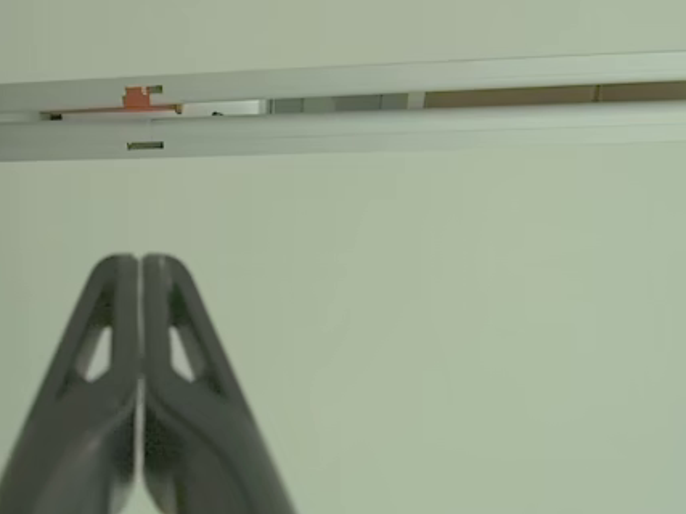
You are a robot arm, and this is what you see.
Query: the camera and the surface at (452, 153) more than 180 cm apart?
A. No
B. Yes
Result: A
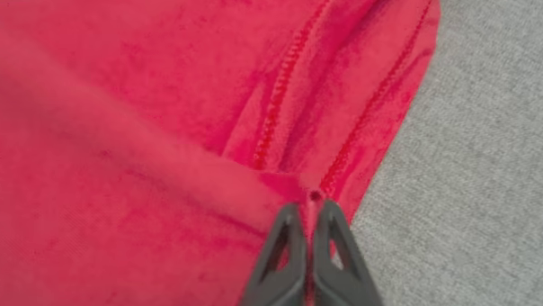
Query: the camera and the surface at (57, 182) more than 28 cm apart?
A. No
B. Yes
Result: A
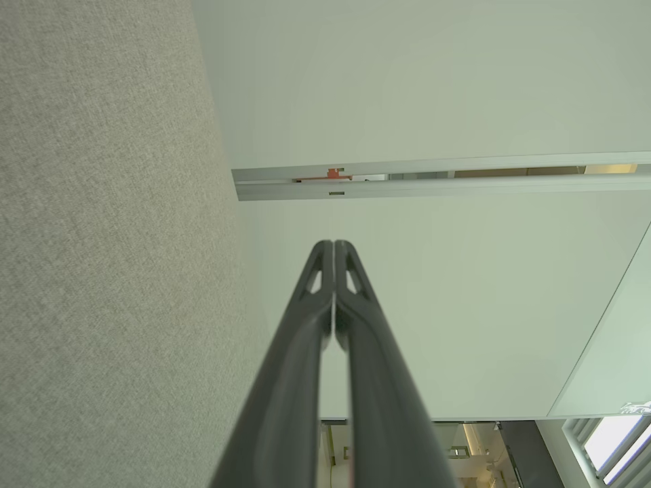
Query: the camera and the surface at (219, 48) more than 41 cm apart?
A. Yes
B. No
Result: A
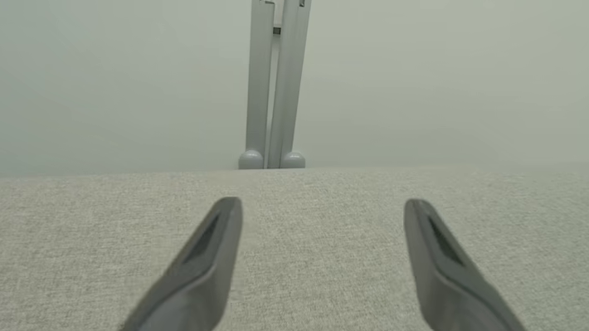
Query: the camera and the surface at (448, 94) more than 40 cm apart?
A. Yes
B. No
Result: A
